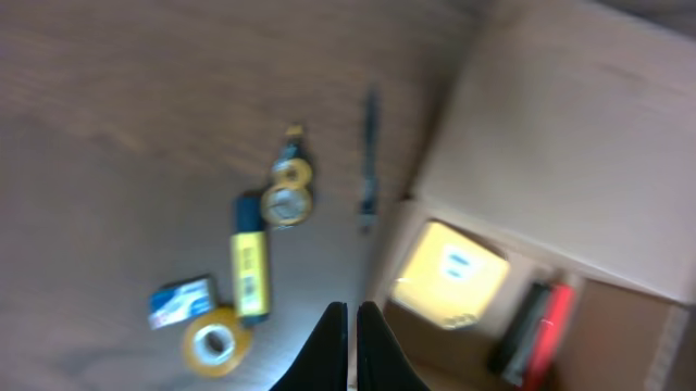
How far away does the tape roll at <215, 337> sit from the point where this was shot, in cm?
Approximately 31.7 centimeters.
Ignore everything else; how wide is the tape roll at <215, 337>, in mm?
59 millimeters or so.
